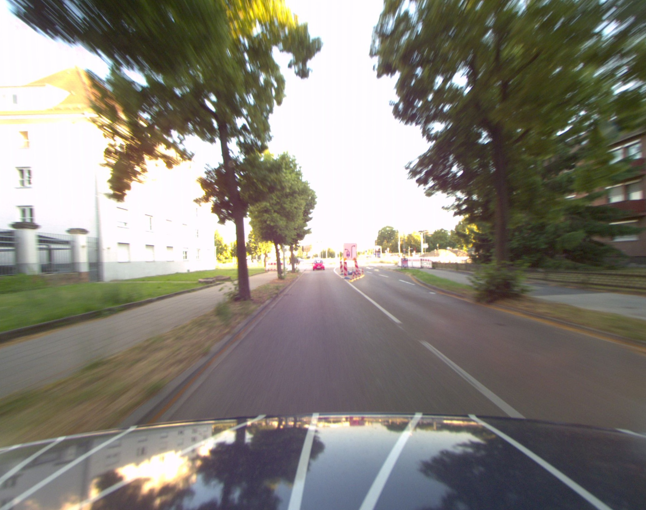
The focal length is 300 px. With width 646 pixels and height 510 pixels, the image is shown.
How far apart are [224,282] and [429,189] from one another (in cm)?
1561

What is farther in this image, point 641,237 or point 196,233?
point 196,233

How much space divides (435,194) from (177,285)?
49.0 feet

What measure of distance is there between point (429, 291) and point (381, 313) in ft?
21.3

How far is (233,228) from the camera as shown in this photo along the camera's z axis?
11092 mm

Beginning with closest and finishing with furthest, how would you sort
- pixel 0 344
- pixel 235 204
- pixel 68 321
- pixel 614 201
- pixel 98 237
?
1. pixel 0 344
2. pixel 68 321
3. pixel 235 204
4. pixel 98 237
5. pixel 614 201

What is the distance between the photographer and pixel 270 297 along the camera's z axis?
41.2 feet

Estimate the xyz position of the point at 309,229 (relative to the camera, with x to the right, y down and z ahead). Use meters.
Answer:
(-1.40, -2.54, 30.08)

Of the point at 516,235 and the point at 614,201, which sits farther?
the point at 614,201

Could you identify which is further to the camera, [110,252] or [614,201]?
[614,201]

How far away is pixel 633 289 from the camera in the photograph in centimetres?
952

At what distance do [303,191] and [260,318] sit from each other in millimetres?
12915

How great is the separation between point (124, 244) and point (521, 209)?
2578 cm

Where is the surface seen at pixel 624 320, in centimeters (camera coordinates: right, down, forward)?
(671, 147, 692)

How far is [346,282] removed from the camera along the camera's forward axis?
19707mm

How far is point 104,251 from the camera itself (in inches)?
826

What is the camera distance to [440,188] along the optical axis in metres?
10.0

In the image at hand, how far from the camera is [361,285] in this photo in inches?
696

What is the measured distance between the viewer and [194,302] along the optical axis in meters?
11.4

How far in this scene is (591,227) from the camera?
1910 cm

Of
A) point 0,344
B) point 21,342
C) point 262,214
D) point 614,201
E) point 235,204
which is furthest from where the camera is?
point 614,201

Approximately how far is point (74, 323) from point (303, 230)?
2295 cm

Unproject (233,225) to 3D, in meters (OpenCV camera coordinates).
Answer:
(-3.00, -0.99, 10.15)
